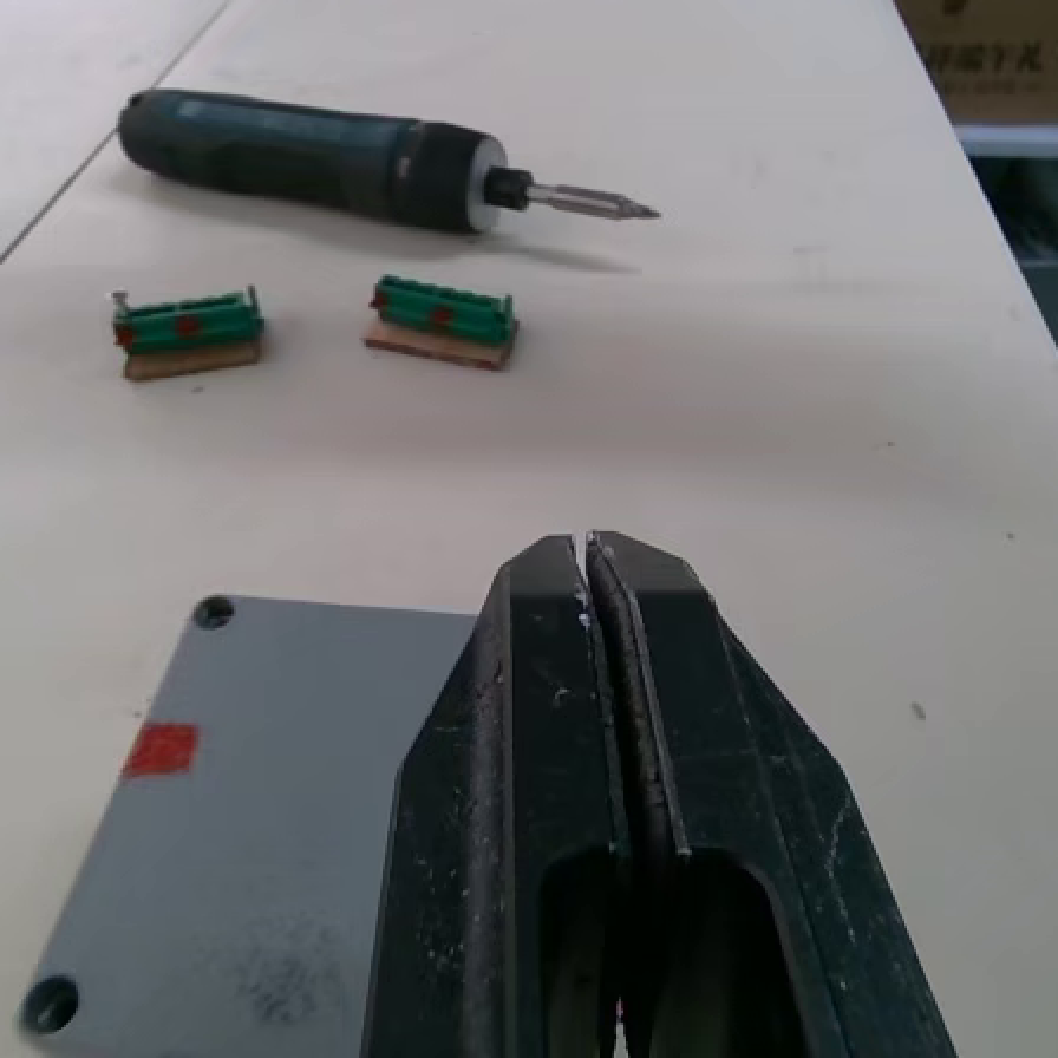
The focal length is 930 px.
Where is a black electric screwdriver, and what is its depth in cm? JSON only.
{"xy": [426, 173], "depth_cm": 33.4}
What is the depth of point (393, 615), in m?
0.170
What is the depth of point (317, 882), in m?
0.136
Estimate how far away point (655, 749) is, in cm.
6.4
